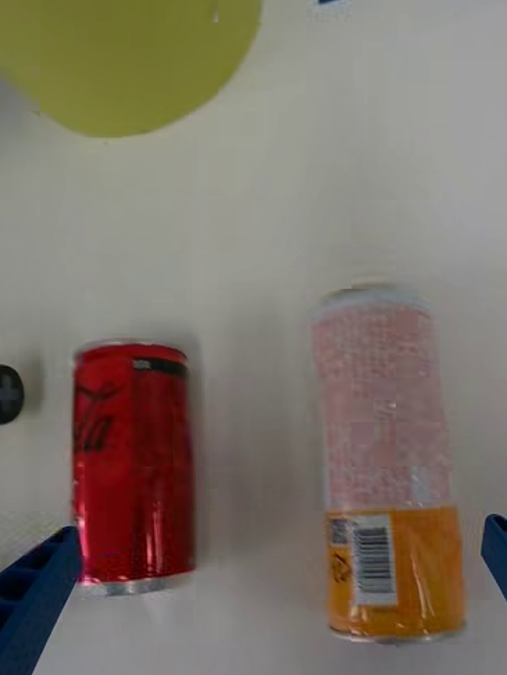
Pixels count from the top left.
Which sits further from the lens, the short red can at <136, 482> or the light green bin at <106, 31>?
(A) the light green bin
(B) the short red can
A
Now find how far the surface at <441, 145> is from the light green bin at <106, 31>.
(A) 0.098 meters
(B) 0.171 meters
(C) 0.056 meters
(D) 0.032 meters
B
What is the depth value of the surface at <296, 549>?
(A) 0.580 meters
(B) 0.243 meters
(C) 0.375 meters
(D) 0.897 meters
B
